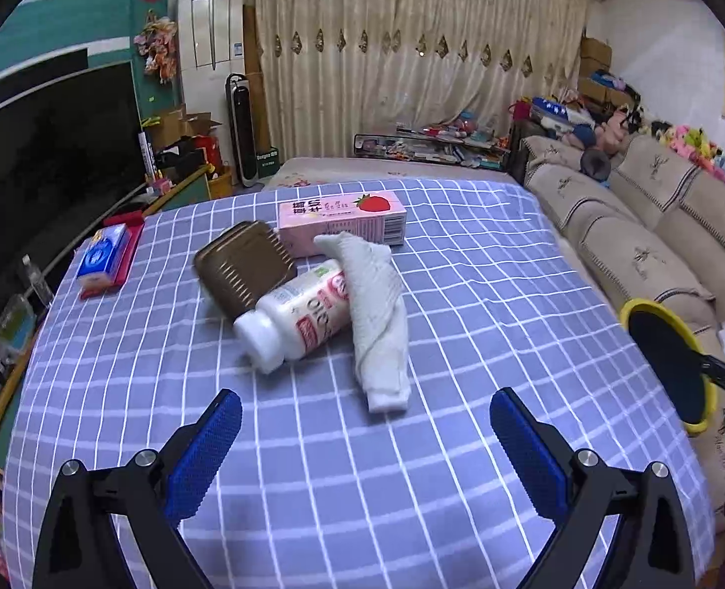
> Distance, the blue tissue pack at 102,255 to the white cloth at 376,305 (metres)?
0.314
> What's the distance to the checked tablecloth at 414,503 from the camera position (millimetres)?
135
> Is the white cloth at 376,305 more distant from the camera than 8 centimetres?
yep
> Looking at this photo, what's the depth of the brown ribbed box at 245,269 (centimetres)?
20.6
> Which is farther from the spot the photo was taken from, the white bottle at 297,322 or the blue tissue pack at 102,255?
blue tissue pack
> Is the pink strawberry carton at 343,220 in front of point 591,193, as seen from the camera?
yep
